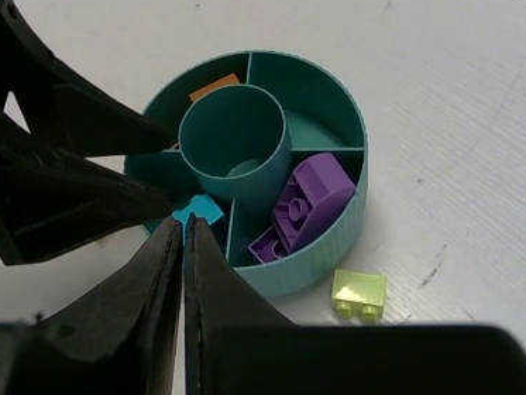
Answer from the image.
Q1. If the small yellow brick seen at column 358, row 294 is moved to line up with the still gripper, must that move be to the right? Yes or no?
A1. no

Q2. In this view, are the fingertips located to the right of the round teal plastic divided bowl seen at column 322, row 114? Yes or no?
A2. no

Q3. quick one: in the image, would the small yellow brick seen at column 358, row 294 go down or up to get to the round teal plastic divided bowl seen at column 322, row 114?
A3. up

